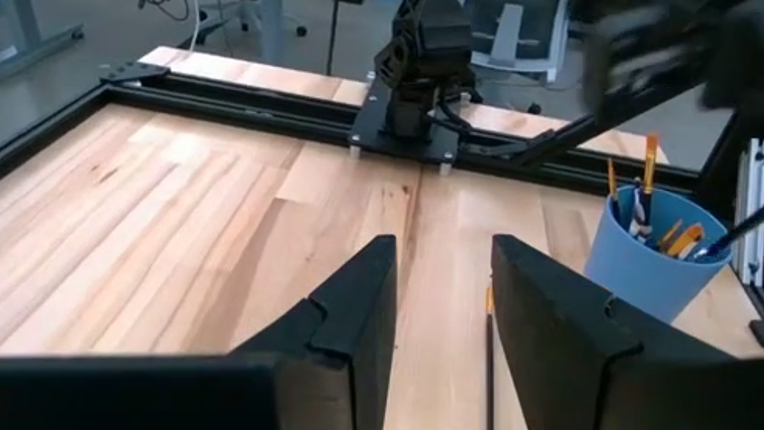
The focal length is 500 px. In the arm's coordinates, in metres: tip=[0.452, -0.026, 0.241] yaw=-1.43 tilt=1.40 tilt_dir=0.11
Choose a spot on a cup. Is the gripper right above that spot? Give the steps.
Cup: at (656, 267)
Where the gripper would land: below the picture
Gap right in the picture ≈ 0.175 m
Gap up in the picture ≈ 0.165 m
Picture right, in the arm's axes = (cos(yaw), sin(yaw)) = (cos(-1.43), sin(-1.43)) = (0.140, -0.990)
Picture up, in the arm's axes = (-sin(yaw), cos(yaw)) = (0.990, 0.140)
Move = gap right * picture right + gap up * picture up = 0.175 * (0.140, -0.990) + 0.165 * (0.990, 0.140) = (0.188, -0.150) m
New position = tip + move = (0.452, -0.026) + (0.188, -0.150) = (0.640, -0.176) m
Distance to move = sqrt(0.188^2 + (-0.150)^2) = 0.241 m
Lined up (within 0.02 m)? 0.241 >= 0.02, so no
